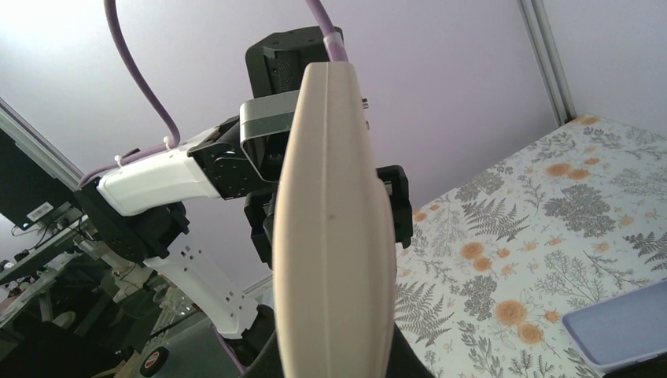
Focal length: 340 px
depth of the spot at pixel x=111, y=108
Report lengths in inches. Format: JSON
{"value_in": 27.6}
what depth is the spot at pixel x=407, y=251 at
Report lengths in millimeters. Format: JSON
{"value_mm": 710}
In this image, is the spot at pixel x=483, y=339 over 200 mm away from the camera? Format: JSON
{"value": true}
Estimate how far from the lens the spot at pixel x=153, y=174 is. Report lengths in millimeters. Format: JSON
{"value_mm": 351}
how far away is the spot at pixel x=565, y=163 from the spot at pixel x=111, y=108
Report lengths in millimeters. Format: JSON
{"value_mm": 926}
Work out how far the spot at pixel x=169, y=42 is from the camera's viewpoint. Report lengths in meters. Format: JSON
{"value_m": 0.659}
